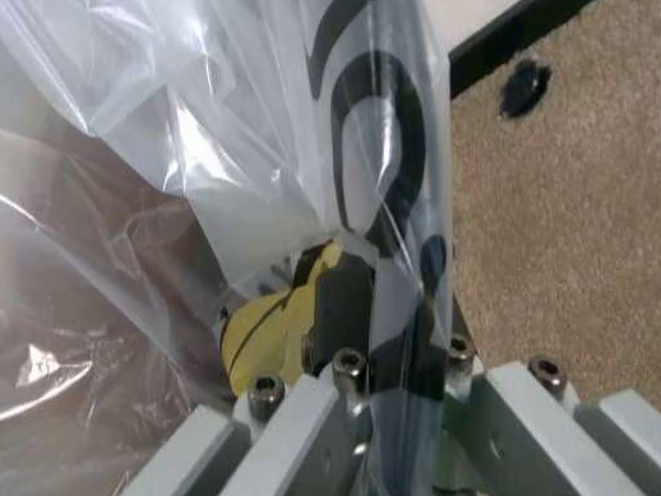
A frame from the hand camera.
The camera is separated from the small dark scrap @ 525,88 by 45 cm.
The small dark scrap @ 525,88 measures 4 cm across.
